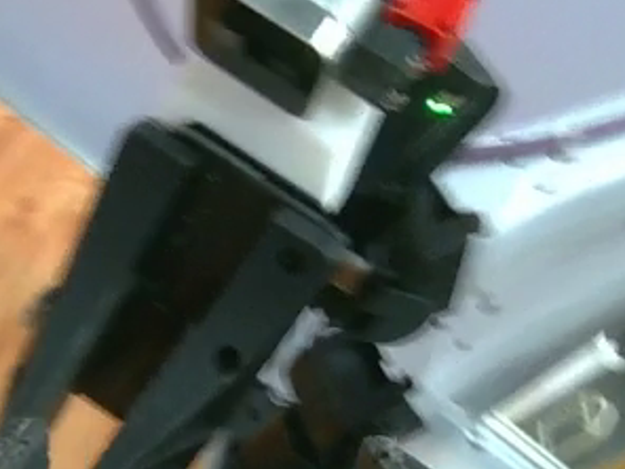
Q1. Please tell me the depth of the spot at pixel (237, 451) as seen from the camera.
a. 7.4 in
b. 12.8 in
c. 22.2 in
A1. c

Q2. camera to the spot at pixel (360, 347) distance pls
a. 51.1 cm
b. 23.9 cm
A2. a

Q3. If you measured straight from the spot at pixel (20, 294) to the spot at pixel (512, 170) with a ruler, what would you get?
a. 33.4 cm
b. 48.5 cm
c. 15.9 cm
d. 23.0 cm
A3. a

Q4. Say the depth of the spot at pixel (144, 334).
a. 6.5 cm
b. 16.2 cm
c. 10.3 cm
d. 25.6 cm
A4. d

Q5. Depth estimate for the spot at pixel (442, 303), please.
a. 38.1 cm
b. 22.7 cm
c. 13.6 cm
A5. a

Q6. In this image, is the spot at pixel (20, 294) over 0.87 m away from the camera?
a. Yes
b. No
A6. b

